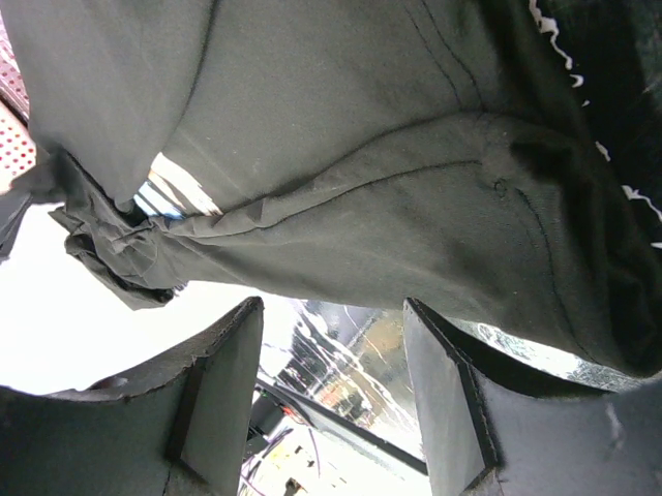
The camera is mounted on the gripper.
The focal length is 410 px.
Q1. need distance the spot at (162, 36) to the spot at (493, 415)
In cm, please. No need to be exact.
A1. Close to 18 cm.

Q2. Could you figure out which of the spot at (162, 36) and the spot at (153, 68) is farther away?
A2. The spot at (153, 68) is further away.

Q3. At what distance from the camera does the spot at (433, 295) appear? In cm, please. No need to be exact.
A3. About 17 cm.

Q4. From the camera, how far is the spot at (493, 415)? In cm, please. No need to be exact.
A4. 6 cm or so.

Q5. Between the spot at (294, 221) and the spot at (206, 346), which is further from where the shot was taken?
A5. Probably the spot at (294, 221).

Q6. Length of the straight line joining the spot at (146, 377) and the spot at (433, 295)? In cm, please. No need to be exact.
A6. Just about 12 cm.

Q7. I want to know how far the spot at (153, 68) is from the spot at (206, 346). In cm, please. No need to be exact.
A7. Somewhere around 15 cm.

